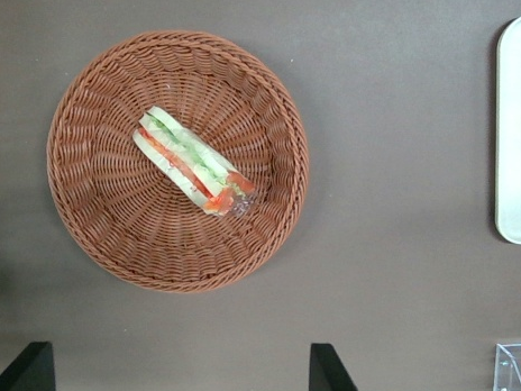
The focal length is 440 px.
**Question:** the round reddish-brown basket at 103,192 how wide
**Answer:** 11.5 inches

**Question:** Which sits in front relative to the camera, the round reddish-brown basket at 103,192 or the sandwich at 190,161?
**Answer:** the sandwich

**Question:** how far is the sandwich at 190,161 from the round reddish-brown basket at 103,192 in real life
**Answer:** 6.1 inches

